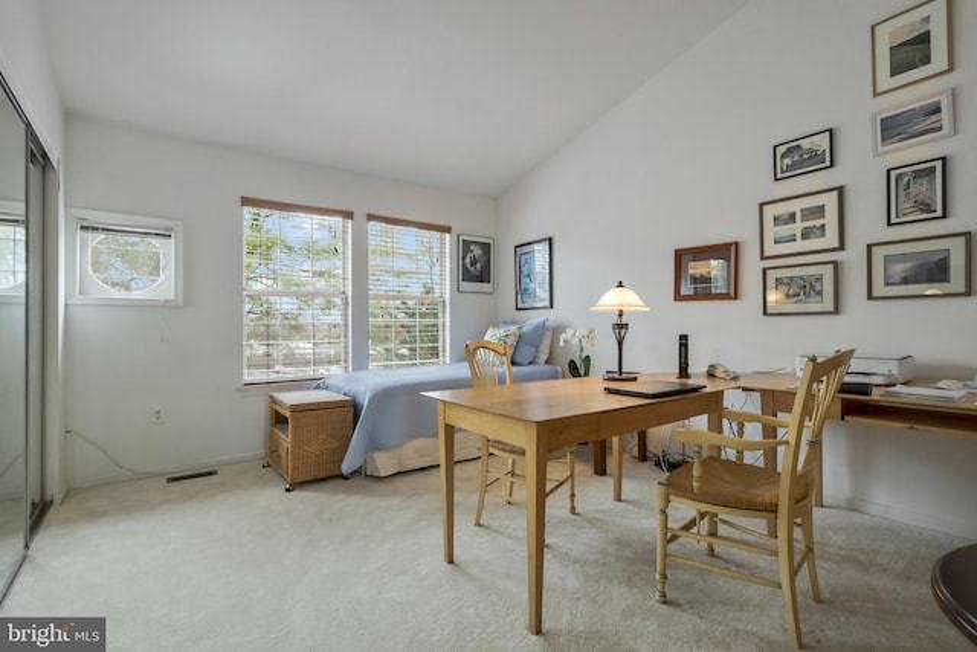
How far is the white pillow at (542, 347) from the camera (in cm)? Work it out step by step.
Edges: (551, 326), (539, 364)
True size ≈ 36.4 cm
Apparent size = √((551 - 539)² + (364 - 326)²) = 40 px
Focal length ≈ 480 px
Depth = focal length × true size / apparent size = 480 × 36.4 / 40 = 436.8 cm
